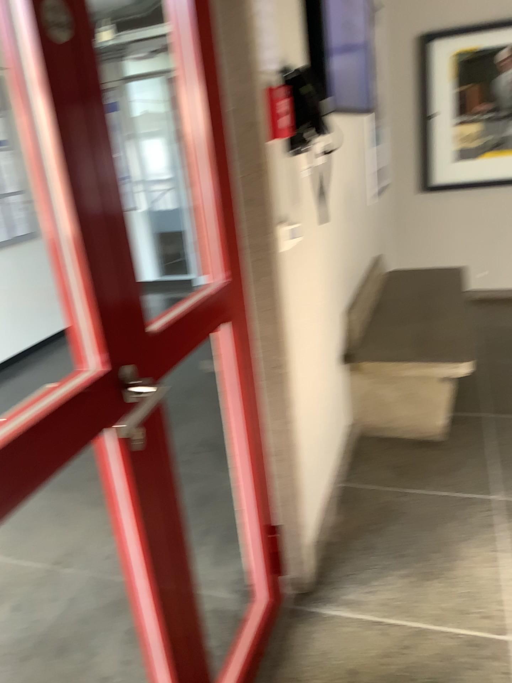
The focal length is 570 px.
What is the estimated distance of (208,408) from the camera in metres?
3.27

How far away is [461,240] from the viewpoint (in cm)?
454

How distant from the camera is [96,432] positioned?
910 mm

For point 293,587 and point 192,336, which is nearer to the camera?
point 192,336

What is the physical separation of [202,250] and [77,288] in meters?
0.54

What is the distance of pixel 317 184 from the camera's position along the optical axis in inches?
91.0

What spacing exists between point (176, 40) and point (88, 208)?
64 centimetres

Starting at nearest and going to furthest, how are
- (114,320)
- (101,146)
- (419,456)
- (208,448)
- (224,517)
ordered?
(101,146) → (114,320) → (224,517) → (419,456) → (208,448)

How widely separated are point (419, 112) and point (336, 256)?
2341 mm

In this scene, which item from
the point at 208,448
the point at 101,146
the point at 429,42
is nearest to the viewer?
the point at 101,146

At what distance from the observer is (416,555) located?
201 centimetres

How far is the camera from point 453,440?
2701 millimetres

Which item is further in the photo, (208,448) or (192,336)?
(208,448)

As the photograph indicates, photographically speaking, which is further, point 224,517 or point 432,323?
point 432,323

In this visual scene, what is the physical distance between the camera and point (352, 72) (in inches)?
171

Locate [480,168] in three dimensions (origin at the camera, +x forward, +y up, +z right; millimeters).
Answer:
(4344, 1307, 1701)

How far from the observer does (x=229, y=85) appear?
1.38m

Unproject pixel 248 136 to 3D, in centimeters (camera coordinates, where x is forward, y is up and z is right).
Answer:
(143, 51, -2)

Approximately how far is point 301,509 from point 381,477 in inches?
28.4

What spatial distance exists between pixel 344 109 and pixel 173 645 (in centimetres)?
416

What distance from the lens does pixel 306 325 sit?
2.13m

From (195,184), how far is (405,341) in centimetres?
164

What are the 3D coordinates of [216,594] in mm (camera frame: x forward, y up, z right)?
(1923, -862, -139)
